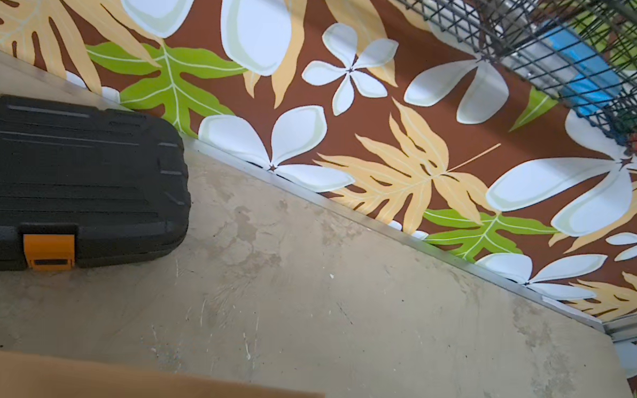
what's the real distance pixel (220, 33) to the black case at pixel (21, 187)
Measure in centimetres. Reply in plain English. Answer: The black case at pixel (21, 187) lies at a distance from pixel (220, 33) of about 24.8 centimetres.
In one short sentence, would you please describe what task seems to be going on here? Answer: The camera seems to be viewing a worn surface with a hard case on it, perhaps before handling the case, though no clear action is visible.
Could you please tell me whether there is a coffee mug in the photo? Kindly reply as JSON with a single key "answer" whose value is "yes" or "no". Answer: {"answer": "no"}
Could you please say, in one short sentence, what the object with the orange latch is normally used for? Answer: It is normally used for storing and carrying tools or equipment.
